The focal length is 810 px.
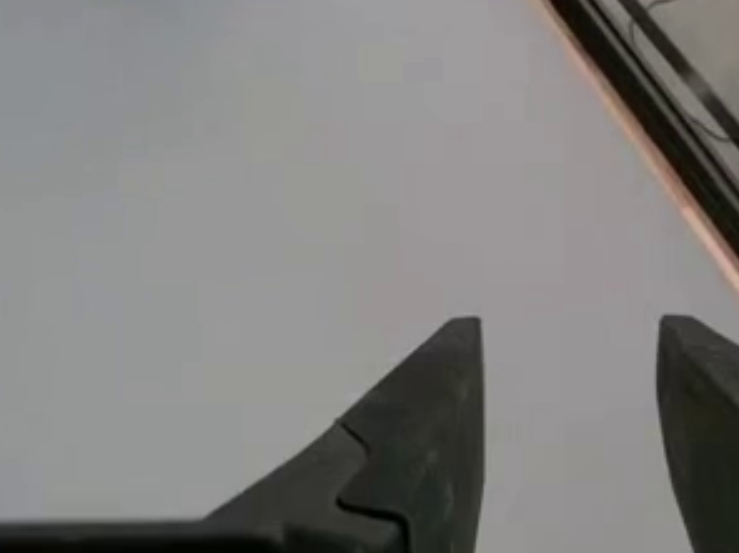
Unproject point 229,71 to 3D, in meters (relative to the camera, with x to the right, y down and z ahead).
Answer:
(-0.069, -0.103, 0.415)

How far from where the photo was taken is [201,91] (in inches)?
15.92

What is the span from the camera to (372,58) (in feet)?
1.478

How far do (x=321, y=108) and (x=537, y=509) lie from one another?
0.725ft

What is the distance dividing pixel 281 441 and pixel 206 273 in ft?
0.257

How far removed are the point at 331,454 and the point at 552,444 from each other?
306 millimetres

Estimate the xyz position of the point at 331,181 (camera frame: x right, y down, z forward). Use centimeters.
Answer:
(-1.7, -4.6, 39.8)

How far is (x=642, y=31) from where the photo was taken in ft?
7.524

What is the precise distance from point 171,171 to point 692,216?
0.292m

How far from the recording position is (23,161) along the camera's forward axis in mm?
358

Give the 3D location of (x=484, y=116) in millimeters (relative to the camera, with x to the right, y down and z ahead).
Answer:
(66, -91, 454)

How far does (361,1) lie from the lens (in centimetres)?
47.2

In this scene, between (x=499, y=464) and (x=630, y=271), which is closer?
(x=499, y=464)

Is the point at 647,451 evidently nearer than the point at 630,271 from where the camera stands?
Yes

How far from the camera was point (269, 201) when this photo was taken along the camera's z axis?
38.2 cm

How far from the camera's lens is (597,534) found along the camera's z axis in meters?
0.342

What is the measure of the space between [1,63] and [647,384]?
1.090 feet

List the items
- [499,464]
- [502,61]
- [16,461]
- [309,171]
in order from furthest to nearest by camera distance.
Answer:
1. [502,61]
2. [309,171]
3. [499,464]
4. [16,461]

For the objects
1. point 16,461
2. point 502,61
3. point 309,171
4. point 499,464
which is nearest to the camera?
point 16,461

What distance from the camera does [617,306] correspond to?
410mm

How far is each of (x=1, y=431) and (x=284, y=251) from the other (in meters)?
0.128

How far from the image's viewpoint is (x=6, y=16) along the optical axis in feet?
1.289

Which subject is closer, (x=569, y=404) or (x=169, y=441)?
(x=169, y=441)
